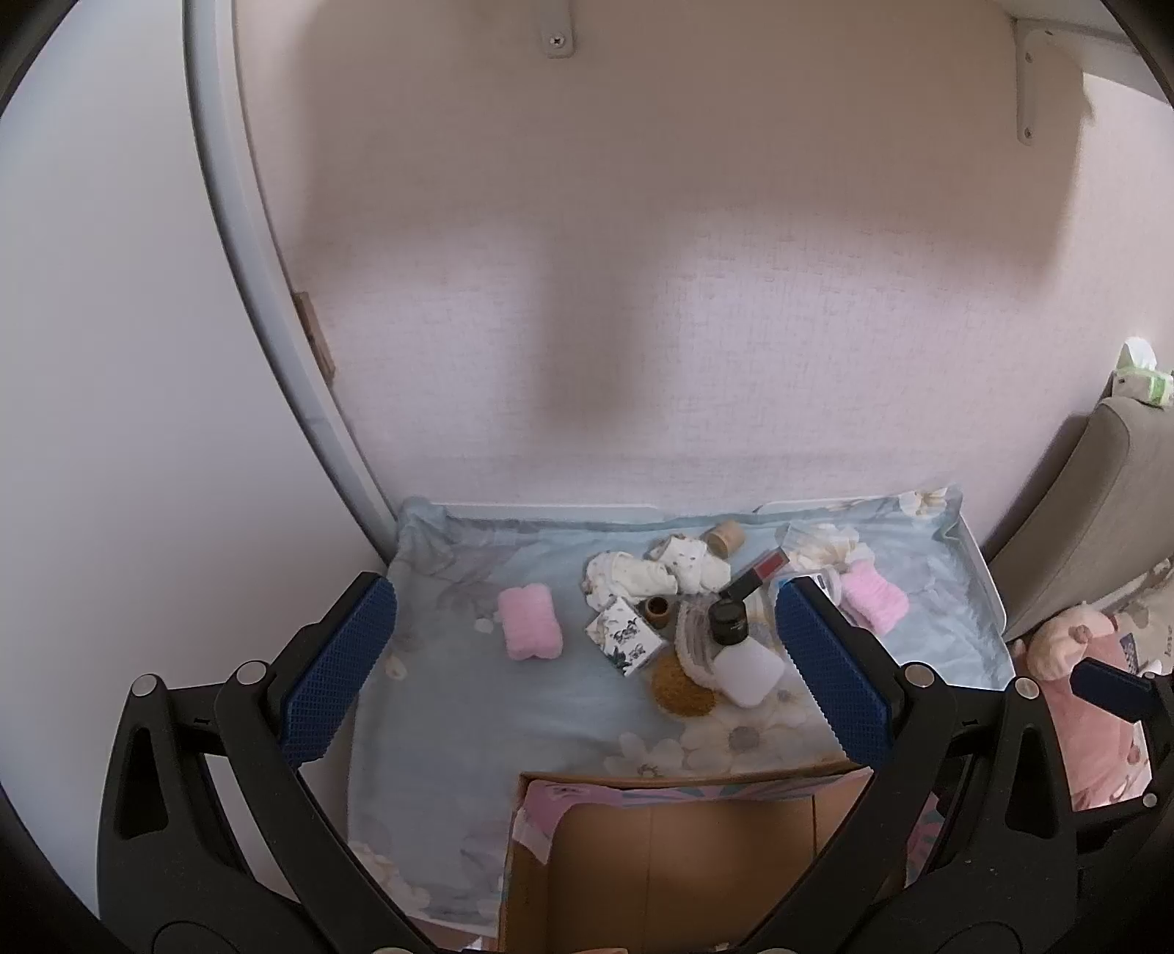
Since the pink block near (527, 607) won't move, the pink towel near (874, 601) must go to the left in the image to meet it.
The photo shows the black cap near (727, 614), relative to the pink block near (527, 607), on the right.
